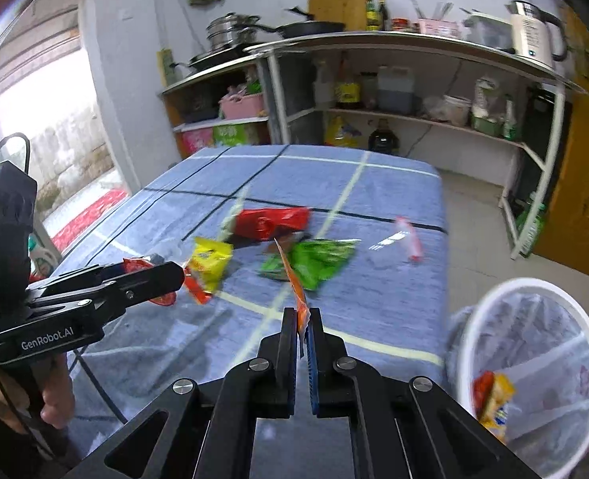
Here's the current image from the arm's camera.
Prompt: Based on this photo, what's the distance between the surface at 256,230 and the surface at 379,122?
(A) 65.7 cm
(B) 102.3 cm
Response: B

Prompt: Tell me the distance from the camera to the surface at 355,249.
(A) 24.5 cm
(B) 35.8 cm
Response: A

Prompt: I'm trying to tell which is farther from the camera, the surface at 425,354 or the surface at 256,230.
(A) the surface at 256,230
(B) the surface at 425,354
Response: A

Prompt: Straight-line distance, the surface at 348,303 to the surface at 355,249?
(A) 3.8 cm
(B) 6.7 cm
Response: B

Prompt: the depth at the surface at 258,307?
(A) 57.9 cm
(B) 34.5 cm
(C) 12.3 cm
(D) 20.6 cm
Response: D

